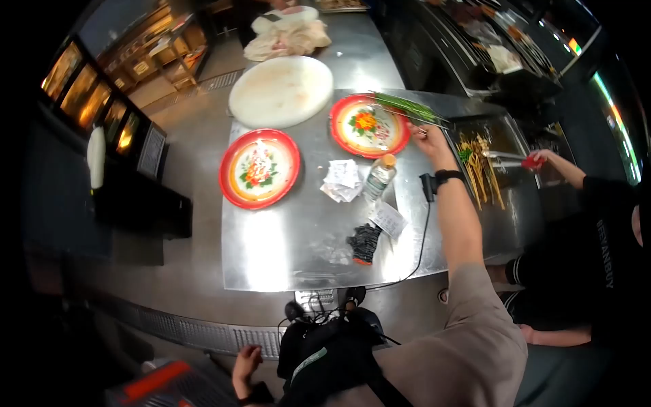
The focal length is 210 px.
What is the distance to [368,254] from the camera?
0.644 meters

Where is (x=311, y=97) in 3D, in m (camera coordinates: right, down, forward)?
(-0.066, -0.441, 0.800)

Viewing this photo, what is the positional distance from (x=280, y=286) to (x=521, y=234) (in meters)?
2.576

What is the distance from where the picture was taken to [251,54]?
3.202ft

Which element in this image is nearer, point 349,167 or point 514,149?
point 349,167

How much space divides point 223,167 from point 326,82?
568mm

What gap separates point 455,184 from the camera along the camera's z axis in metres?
0.390

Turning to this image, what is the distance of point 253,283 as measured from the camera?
639mm

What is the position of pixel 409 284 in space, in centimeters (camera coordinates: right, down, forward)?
(67.7, 65.9, 151.6)

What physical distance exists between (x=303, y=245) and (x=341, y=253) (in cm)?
12.3

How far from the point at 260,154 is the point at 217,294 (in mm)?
1295

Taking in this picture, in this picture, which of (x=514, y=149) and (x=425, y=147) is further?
(x=514, y=149)

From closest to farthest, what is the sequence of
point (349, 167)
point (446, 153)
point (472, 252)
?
point (472, 252) → point (446, 153) → point (349, 167)

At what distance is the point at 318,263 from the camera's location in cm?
65.0

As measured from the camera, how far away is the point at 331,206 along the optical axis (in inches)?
27.64

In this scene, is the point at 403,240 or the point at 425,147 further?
the point at 403,240

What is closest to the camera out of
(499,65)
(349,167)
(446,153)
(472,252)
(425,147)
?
(472,252)

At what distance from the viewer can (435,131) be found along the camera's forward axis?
44.5cm

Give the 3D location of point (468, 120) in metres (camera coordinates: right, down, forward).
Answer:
(0.704, -0.416, 0.807)

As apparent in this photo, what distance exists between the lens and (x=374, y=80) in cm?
89.4

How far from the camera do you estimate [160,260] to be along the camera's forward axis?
1.472m

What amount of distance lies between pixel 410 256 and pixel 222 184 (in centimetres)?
71.6

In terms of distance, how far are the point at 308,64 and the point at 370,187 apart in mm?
695
